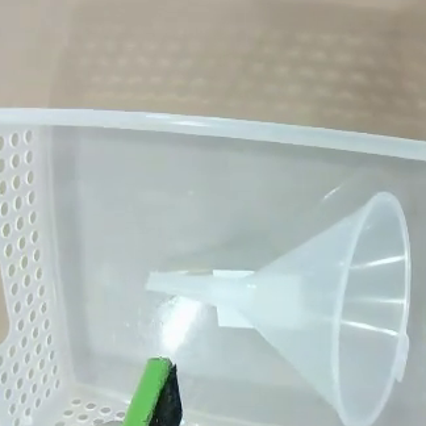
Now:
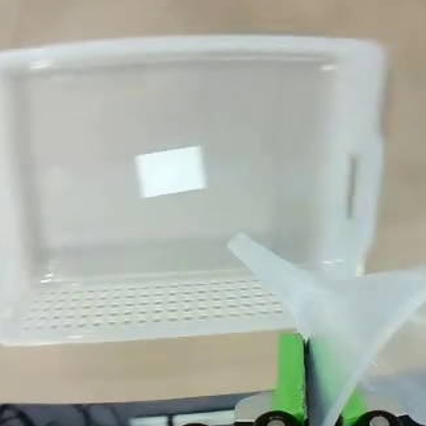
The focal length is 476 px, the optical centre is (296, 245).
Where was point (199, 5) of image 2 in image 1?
[325, 59]
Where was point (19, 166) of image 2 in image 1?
[63, 246]
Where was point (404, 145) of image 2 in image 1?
out of view
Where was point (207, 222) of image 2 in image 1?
[301, 374]
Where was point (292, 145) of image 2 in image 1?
out of view
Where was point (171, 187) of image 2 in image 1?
[257, 320]
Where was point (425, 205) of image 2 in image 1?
out of view
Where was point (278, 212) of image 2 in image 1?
[403, 380]
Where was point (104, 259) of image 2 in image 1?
hidden
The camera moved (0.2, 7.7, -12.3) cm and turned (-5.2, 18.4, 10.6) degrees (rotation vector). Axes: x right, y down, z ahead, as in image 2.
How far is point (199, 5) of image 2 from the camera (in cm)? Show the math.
In image 1: (325, 59)
Lens distortion: too large to triangulate
Estimated depth ≈ 32.0 cm
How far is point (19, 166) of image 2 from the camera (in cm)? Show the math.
In image 1: (63, 246)
Lens distortion: too large to triangulate
Estimated depth ≈ 33.6 cm
